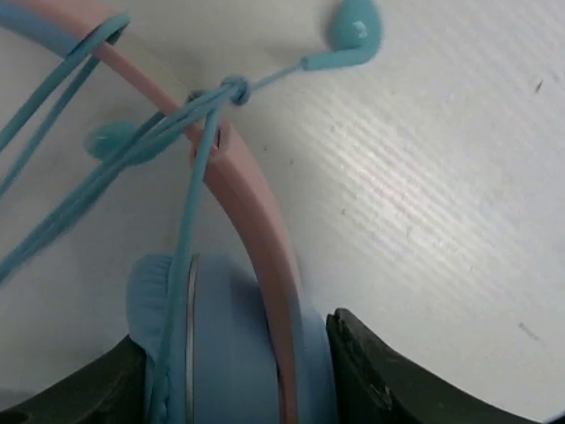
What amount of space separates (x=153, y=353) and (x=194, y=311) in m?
0.013

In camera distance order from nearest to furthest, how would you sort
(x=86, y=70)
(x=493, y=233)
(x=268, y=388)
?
(x=268, y=388) < (x=86, y=70) < (x=493, y=233)

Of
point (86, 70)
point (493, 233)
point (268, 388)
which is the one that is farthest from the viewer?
point (493, 233)

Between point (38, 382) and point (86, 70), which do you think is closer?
point (86, 70)

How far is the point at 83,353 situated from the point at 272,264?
0.305ft

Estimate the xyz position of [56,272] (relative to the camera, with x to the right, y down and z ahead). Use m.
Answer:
(-0.076, 0.020, 0.168)

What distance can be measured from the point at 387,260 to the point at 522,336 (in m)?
0.055

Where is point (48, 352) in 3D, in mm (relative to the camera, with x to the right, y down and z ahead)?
(-81, 48, 173)

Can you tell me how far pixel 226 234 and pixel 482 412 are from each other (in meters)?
0.105

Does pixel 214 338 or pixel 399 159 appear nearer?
pixel 214 338

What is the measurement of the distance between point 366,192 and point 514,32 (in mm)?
64

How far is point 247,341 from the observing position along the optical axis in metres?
0.113

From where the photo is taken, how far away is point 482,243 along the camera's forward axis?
0.569 ft

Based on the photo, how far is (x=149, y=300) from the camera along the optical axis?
117 millimetres

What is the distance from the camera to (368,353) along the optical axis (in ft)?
0.347

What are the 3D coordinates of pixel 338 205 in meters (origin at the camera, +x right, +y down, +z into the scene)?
(0.017, -0.002, 0.169)

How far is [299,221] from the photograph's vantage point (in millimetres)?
169

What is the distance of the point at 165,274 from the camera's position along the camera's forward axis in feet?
0.401

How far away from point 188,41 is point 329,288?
9.0 cm

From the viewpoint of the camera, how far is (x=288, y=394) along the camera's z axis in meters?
0.110

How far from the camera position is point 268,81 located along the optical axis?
0.520 ft

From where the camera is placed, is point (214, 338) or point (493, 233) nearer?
point (214, 338)

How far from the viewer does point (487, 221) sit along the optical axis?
0.565 ft
